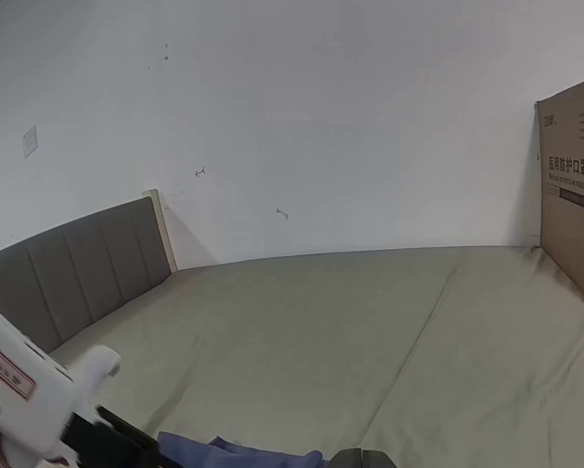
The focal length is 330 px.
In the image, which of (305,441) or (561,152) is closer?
(305,441)

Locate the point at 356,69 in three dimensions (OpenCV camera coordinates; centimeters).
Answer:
(19.2, -57.3, 106.5)

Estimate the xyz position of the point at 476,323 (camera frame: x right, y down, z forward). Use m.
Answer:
(0.337, 0.155, 0.530)

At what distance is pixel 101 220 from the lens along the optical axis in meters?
1.165

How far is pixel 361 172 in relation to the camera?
1.139 m

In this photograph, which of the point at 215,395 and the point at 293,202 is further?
the point at 293,202

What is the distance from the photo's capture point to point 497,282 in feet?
2.271

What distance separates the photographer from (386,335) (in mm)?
560

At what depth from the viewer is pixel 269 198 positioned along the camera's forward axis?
1.289 meters

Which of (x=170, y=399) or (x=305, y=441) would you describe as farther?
(x=170, y=399)

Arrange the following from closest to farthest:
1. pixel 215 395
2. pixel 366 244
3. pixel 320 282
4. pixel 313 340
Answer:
pixel 215 395, pixel 313 340, pixel 320 282, pixel 366 244

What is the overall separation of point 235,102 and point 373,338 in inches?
41.40

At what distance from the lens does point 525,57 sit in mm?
835

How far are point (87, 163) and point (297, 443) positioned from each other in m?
1.827

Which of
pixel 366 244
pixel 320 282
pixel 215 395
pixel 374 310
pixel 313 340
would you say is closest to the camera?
pixel 215 395

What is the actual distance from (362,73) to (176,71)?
778 millimetres

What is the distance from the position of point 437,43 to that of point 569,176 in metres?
0.604

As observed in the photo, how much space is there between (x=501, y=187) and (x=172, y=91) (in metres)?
1.337

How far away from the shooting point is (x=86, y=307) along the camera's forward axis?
1.042m

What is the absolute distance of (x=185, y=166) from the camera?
4.594 feet

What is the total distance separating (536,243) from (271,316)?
919mm

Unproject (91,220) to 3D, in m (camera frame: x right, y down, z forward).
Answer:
(-0.743, -0.086, 1.120)

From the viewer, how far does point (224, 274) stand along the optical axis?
122.8 centimetres
